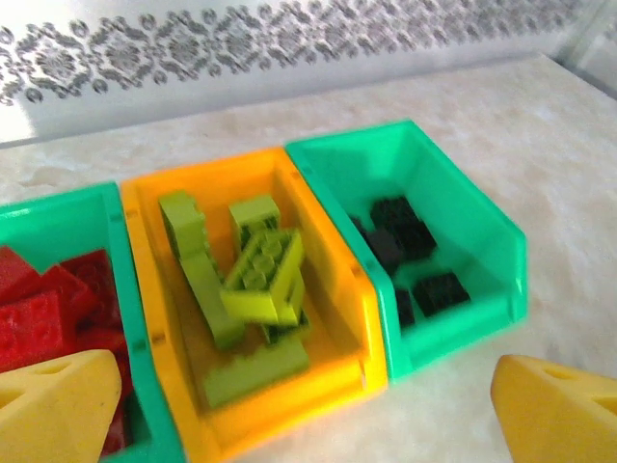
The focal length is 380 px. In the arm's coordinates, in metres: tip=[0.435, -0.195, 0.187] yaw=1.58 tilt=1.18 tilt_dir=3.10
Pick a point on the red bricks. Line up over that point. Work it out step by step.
Red bricks: at (39, 309)
Spot straight below the gripper: below the image
Error right in the image ≈ -0.132 m
Error up in the image ≈ 0.067 m
Image right, in the arm's axes = (cos(yaw), sin(yaw)) = (cos(1.58), sin(1.58)) = (-0.009, 1.000)
Image up, in the arm's axes = (-sin(yaw), cos(yaw)) = (-1.000, -0.009)
Move = error right × image right + error up × image up = -0.132 × (-0.009, 1.000) + 0.067 × (-1.000, -0.009) = (-0.066, -0.133) m
Goal = tip + move = (0.435, -0.195) + (-0.066, -0.133) = (0.369, -0.328) m
Distance to move = √((-0.066)² + (-0.133)²) = 0.148 m
Lined up before moving (within 0.02 m)? 0.148 ≥ 0.02, so no
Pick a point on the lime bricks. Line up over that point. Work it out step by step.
Lime bricks: at (255, 280)
Spot straight below the gripper: below the image
Error right in the image ≈ -0.017 m
Error up in the image ≈ 0.093 m
Image right, in the arm's axes = (cos(yaw), sin(yaw)) = (cos(1.58), sin(1.58)) = (-0.009, 1.000)
Image up, in the arm's axes = (-sin(yaw), cos(yaw)) = (-1.000, -0.009)
Move = error right × image right + error up × image up = -0.017 × (-0.009, 1.000) + 0.093 × (-1.000, -0.009) = (-0.093, -0.018) m
Goal = tip + move = (0.435, -0.195) + (-0.093, -0.018) = (0.342, -0.213) m
Distance to move = √((-0.093)² + (-0.018)²) = 0.095 m
Lined up before moving (within 0.02 m)? 0.095 ≥ 0.02, so no
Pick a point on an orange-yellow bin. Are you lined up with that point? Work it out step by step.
Orange-yellow bin: at (145, 203)
Spot straight below the gripper: below the image
Error right in the image ≈ -0.098 m
Error up in the image ≈ 0.150 m
Image right, in the arm's axes = (cos(yaw), sin(yaw)) = (cos(1.58), sin(1.58)) = (-0.009, 1.000)
Image up, in the arm's axes = (-sin(yaw), cos(yaw)) = (-1.000, -0.009)
Move = error right × image right + error up × image up = -0.098 × (-0.009, 1.000) + 0.150 × (-1.000, -0.009) = (-0.149, -0.099) m
Goal = tip + move = (0.435, -0.195) + (-0.149, -0.099) = (0.286, -0.294) m
Distance to move = √((-0.149)² + (-0.099)²) = 0.179 m
Lined up (within 0.02 m)? 0.179 ≥ 0.02, so no
